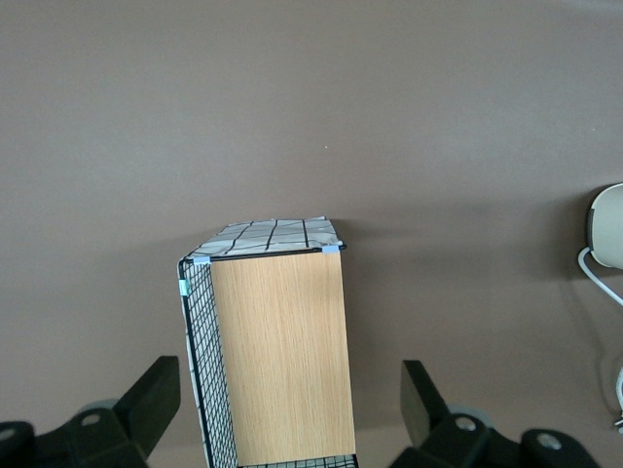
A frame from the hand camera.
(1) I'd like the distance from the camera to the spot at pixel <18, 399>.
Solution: 59.6 centimetres
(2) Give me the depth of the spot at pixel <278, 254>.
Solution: 39.3 centimetres
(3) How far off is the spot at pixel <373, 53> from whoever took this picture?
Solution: 54.1 centimetres
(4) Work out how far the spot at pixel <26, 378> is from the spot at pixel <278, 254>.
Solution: 50.3 centimetres
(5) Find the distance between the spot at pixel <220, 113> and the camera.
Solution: 54.7 centimetres
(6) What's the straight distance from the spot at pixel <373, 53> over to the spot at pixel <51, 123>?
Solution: 47.7 centimetres
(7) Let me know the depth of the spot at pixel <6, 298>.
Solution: 55.6 centimetres
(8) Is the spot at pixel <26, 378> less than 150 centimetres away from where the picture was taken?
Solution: yep
